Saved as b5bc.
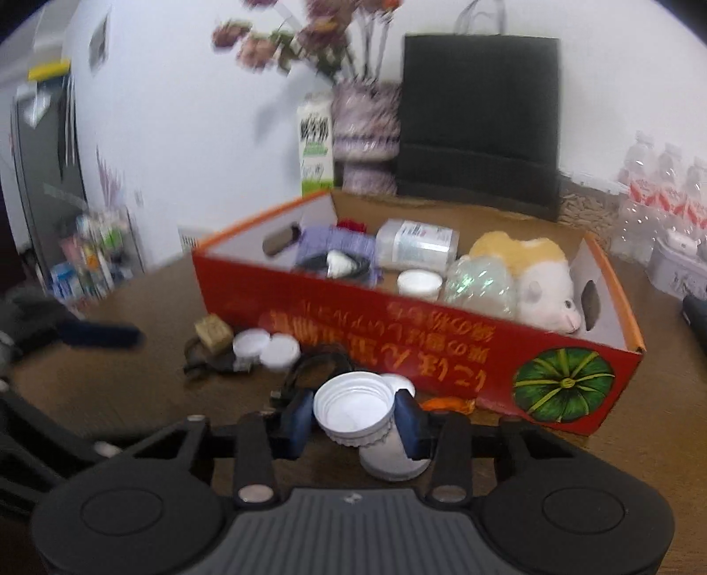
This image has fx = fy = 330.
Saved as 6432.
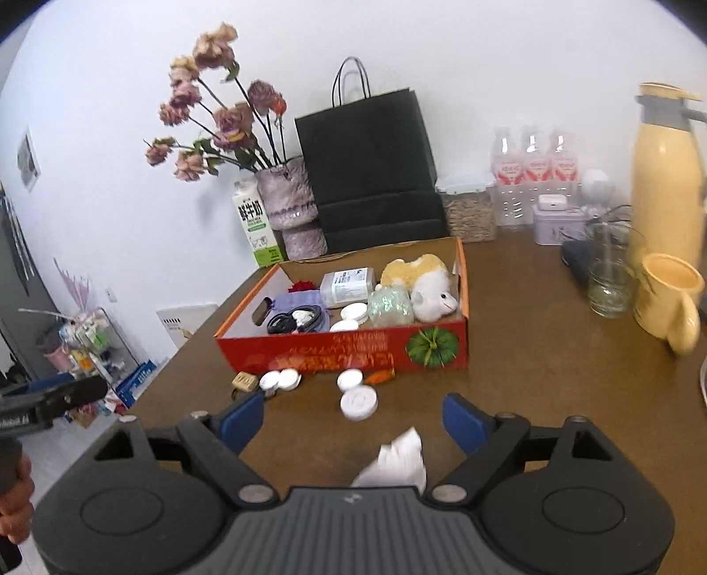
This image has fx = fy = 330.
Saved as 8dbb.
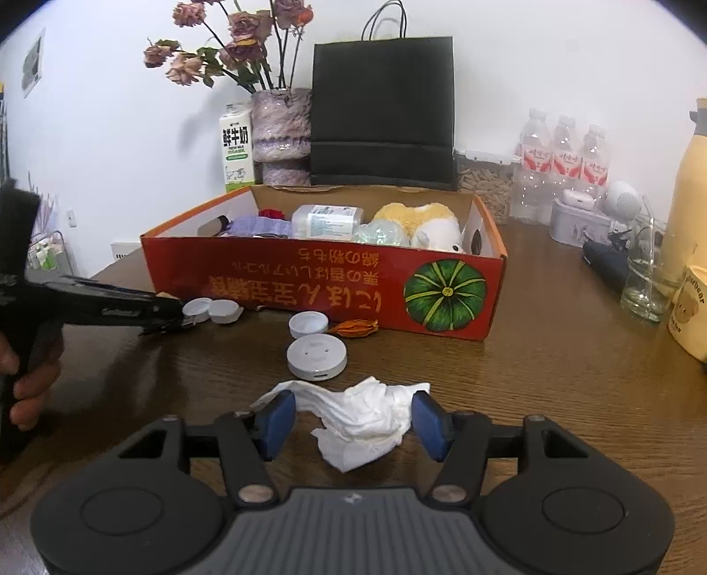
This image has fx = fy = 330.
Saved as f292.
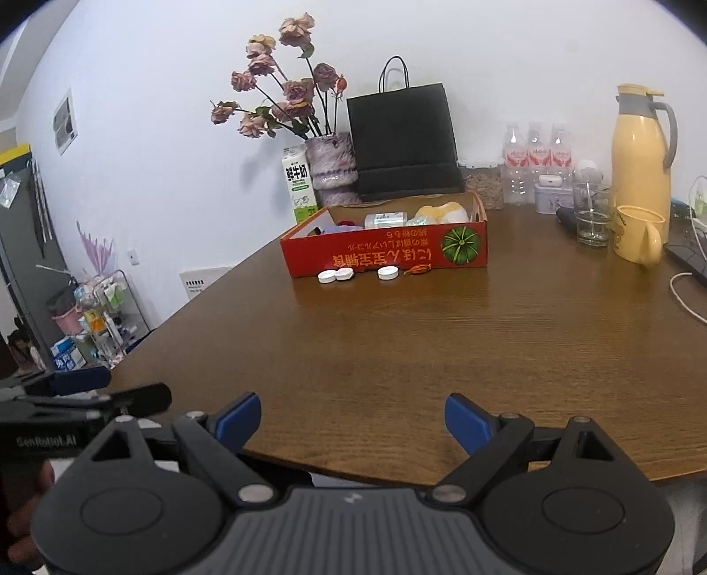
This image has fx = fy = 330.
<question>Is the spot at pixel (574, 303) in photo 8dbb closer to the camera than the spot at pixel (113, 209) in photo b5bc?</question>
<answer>yes</answer>
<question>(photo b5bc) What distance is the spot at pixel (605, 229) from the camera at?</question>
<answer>37 centimetres</answer>
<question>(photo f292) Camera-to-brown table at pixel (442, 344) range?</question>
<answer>33 centimetres</answer>
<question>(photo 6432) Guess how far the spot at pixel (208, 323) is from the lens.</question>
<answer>65 centimetres</answer>
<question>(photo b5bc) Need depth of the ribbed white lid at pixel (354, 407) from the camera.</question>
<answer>14 centimetres</answer>
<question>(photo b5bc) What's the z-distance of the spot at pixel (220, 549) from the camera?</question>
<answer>4 centimetres</answer>
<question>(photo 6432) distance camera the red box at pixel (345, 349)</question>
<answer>38 centimetres</answer>
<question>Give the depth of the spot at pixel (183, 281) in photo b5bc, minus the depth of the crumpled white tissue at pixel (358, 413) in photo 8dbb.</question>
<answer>22 centimetres</answer>
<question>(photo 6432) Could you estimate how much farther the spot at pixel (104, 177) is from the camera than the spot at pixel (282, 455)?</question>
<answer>62 centimetres</answer>
